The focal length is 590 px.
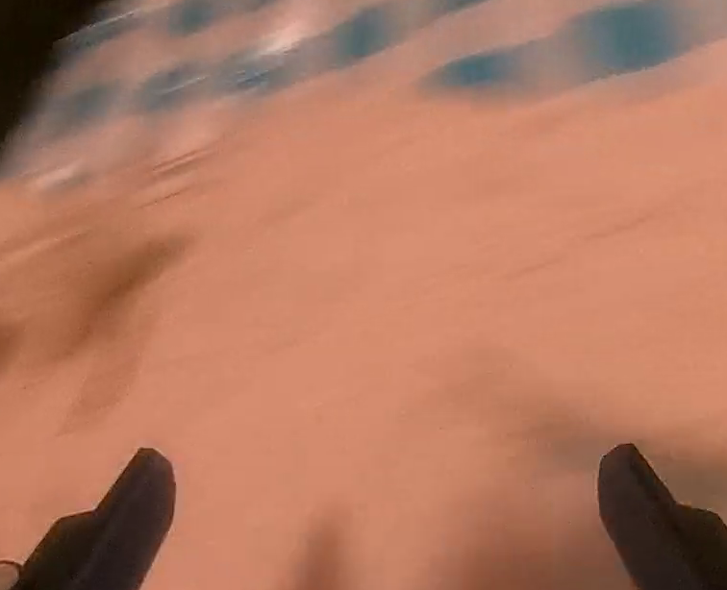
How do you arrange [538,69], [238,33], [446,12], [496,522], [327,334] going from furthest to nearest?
[238,33] > [446,12] > [538,69] > [327,334] > [496,522]

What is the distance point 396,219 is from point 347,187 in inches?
1.97

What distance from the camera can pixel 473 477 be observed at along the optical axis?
0.644ft

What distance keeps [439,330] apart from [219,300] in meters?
0.144

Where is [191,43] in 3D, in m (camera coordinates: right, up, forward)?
(-0.180, 0.261, 0.561)

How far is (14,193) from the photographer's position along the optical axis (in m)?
0.351

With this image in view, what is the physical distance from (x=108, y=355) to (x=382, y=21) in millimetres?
329

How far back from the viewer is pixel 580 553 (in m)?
0.165

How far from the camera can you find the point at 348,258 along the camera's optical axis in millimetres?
297

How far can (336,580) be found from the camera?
19.4 centimetres

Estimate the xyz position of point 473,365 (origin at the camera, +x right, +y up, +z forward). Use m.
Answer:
(0.042, -0.027, 0.225)

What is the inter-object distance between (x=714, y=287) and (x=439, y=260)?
0.398ft

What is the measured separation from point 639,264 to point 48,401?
359 millimetres

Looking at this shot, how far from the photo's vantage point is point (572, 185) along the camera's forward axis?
25.8 cm

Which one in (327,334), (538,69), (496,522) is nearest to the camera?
(496,522)

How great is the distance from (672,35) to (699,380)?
0.206 meters

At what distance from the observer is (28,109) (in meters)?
0.643

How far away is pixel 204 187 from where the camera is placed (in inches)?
16.58

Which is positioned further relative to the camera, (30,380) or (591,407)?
(30,380)

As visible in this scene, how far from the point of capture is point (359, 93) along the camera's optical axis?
1.328 feet

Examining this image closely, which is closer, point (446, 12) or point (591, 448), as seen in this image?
point (591, 448)

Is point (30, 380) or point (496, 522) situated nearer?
point (496, 522)

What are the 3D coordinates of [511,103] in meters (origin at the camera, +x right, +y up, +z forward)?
(0.084, 0.110, 0.320)
